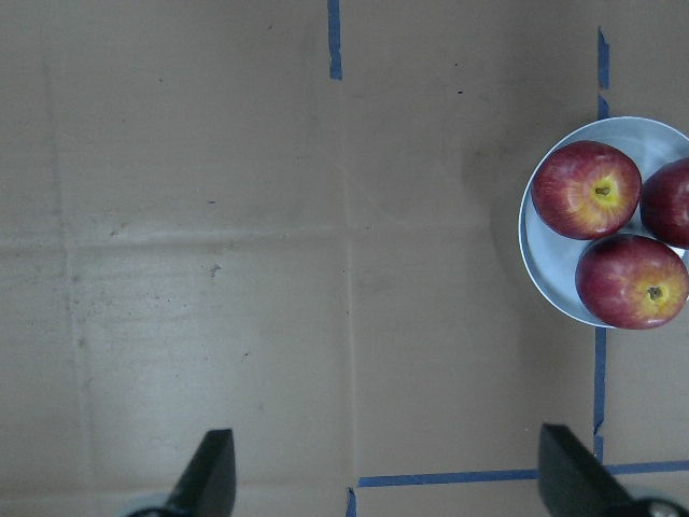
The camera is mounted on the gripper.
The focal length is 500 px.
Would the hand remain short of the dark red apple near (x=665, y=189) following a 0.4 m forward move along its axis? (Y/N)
N
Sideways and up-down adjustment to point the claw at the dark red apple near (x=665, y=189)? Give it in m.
Right 0.243 m, then up 0.092 m
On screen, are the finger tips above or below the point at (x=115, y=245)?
Below
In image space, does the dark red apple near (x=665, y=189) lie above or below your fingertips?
Above
